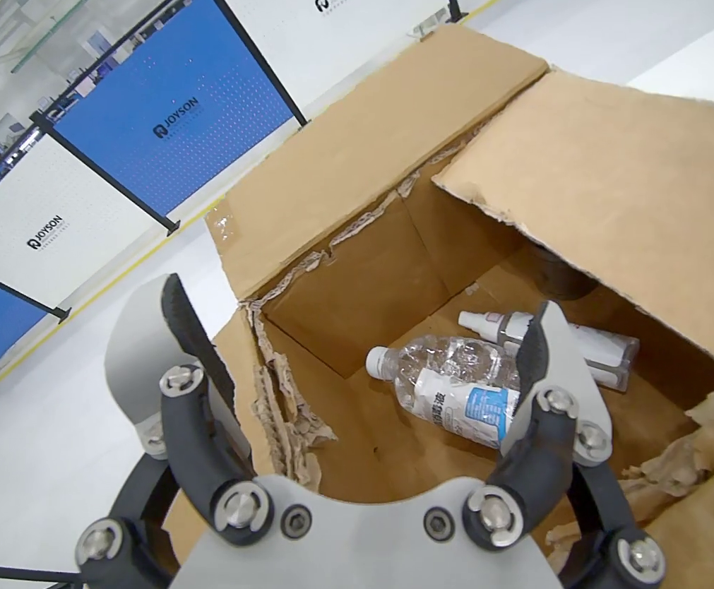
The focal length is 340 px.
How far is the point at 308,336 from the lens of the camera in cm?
31.6

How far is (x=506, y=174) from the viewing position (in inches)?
8.66

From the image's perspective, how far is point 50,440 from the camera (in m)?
1.888

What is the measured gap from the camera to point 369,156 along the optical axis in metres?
0.276

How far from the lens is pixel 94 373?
2.048m

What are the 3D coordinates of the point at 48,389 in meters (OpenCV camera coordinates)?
(-2.160, 0.665, 2.281)

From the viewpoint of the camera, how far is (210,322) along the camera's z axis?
68.40 inches

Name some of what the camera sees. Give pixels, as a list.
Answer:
- white spray bottle (583, 339)
- clear water bottle (452, 385)

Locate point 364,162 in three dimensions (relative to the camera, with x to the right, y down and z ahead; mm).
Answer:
(6, -109, 276)

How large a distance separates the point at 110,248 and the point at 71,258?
1.037 ft

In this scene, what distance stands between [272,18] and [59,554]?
10.295 ft

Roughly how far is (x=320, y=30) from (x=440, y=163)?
2667 millimetres

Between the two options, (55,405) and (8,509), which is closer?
(8,509)

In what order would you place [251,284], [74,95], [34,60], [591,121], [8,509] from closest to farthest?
[591,121]
[251,284]
[8,509]
[74,95]
[34,60]

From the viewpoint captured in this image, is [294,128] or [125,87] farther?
[294,128]

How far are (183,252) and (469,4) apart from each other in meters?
2.815

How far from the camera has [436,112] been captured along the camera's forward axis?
264mm

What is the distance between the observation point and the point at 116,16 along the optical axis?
3.576 metres
